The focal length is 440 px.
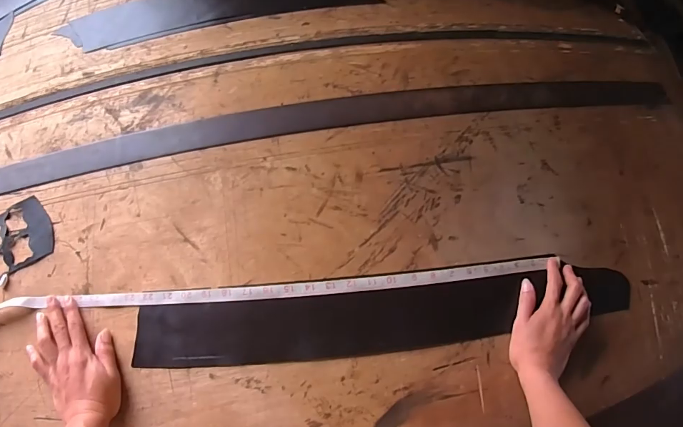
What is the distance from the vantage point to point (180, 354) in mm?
486

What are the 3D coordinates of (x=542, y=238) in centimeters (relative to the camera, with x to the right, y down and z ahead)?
(28.8, 3.2, 58.0)

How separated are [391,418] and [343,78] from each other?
46.8 cm

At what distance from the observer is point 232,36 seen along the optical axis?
631mm

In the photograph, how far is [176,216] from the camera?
538 mm

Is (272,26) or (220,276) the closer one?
(220,276)

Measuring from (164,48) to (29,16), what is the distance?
329 mm

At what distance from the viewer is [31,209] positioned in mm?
513

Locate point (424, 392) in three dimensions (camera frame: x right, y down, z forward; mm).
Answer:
(109, 216, 503)

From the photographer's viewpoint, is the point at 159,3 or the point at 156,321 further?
the point at 159,3

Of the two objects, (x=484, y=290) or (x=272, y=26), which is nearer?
(x=484, y=290)

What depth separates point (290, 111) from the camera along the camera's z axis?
23.93 inches

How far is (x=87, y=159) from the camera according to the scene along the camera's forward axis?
0.545 m

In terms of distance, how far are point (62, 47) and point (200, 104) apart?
0.978 feet

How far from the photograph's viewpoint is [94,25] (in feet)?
2.036

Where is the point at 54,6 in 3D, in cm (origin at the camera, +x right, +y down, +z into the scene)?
(-51.3, -40.4, 62.8)

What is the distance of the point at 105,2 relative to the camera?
0.640m

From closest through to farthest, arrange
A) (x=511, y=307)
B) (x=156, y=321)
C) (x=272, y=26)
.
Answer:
1. (x=156, y=321)
2. (x=511, y=307)
3. (x=272, y=26)

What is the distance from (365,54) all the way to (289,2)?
0.158 m

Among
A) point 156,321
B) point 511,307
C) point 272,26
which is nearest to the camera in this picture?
point 156,321

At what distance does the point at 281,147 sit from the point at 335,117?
0.090m

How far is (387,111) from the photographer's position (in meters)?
0.622

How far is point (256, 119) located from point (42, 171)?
32.6 cm
